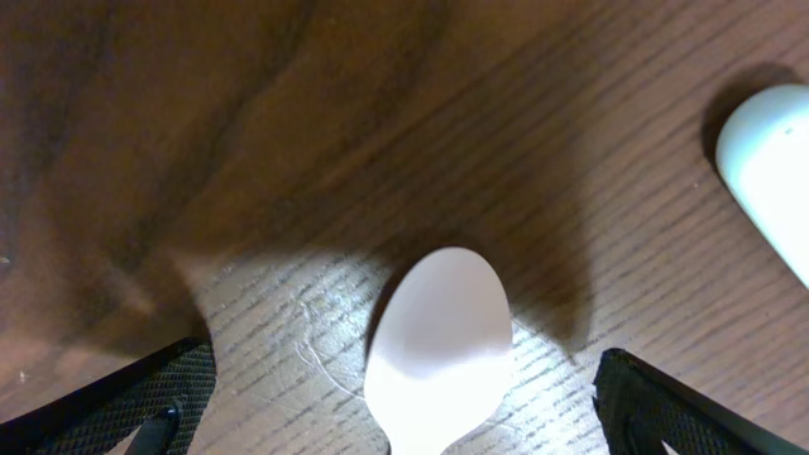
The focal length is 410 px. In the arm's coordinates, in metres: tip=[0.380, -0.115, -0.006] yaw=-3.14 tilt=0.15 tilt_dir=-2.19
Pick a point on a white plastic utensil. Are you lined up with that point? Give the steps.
White plastic utensil: at (439, 355)
Going straight down, the gripper lands at: (399, 371)
Gap right in the picture ≈ 0.009 m
Gap up in the picture ≈ 0.004 m
Picture right, in the arm's axes = (cos(yaw), sin(yaw)) = (cos(-3.14), sin(-3.14)) = (-1.000, -0.002)
Picture up, in the arm's axes = (-sin(yaw), cos(yaw)) = (0.002, -1.000)
Move = gap right * picture right + gap up * picture up = 0.009 * (-1.000, -0.002) + 0.004 * (0.002, -1.000) = (-0.009, -0.004) m
Goal = tip + move = (0.380, -0.115) + (-0.009, -0.004) = (0.371, -0.119) m
Distance to move = sqrt((-0.009)^2 + (-0.004)^2) = 0.010 m
Lined up (within 0.02 m)? 0.010 < 0.02, so yes
